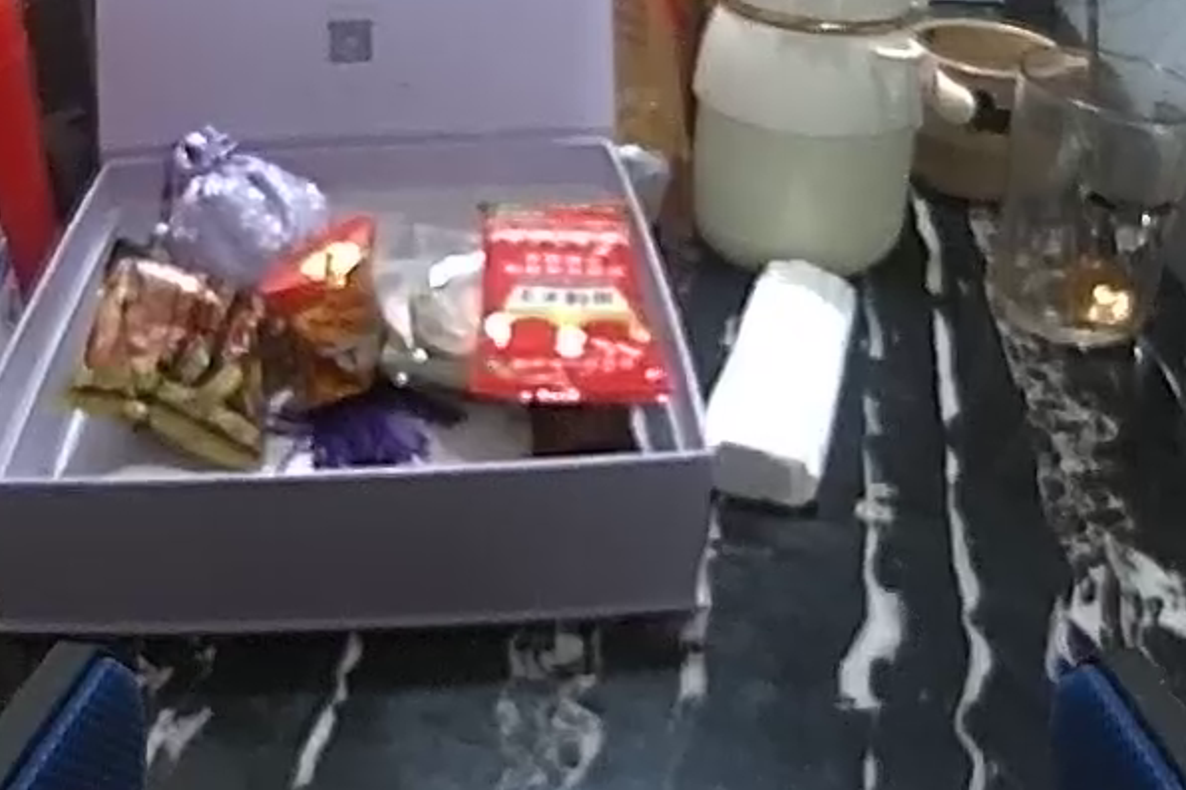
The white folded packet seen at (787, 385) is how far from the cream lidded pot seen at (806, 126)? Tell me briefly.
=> 0.114 m
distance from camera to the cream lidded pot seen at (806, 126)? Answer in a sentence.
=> It's roughly 0.487 m from the lens.
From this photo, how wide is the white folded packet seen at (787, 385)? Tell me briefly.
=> Looks like 0.044 m.
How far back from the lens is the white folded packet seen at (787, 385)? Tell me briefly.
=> Roughly 0.435 m from the viewpoint.
